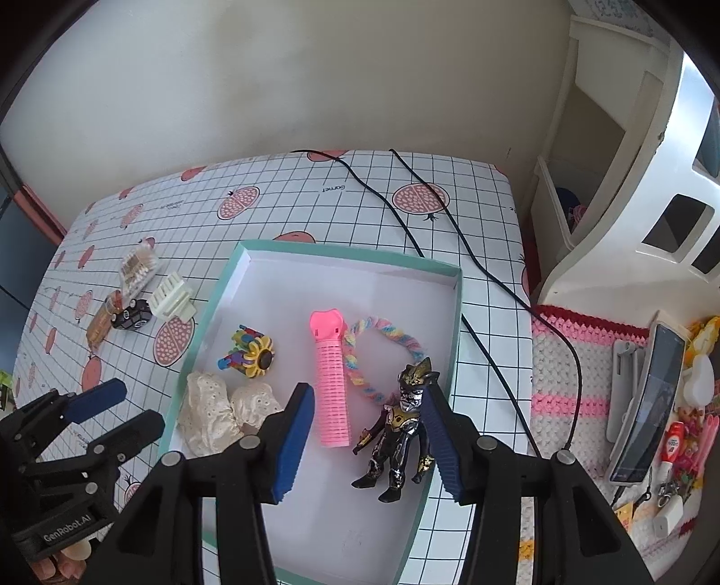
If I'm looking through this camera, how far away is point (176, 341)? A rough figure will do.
Approx. 27 cm

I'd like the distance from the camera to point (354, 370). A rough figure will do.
Approx. 24 cm

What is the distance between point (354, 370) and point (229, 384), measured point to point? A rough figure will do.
Approx. 12 cm

